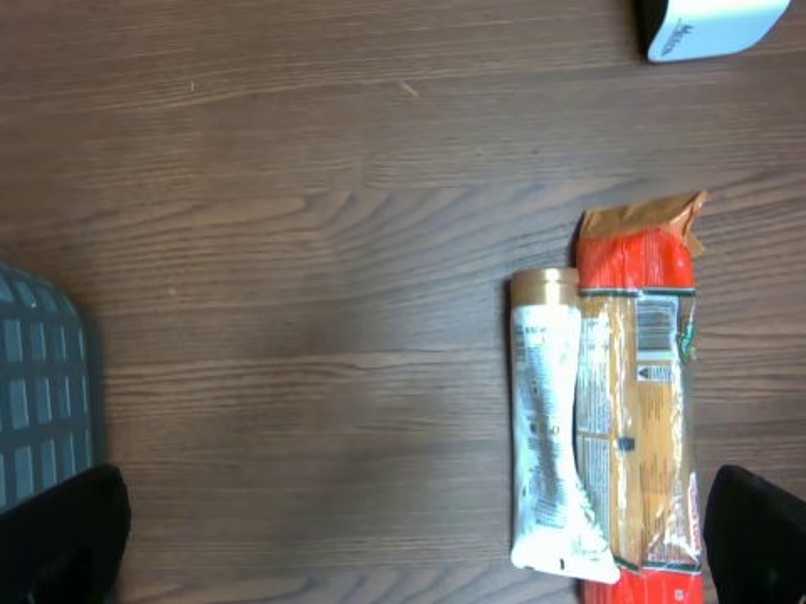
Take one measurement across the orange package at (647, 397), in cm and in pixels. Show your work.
Real span ≈ 7.1 cm
Opposite edges: (576, 397), (687, 398)
Apparent span = √((687 − 576)² + (398 − 397)²) = 111 px
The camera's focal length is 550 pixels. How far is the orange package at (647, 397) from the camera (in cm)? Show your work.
Distance = focal length × real span / apparent span = 550 × 7.1 / 111 = 35.2 cm
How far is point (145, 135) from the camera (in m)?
0.43
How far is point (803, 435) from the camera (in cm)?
40.4
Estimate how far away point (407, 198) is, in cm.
42.4
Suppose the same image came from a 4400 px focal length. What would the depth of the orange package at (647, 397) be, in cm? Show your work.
Distance = focal length × real span / apparent span = 4400 × 7.1 / 111 = 281.4 cm
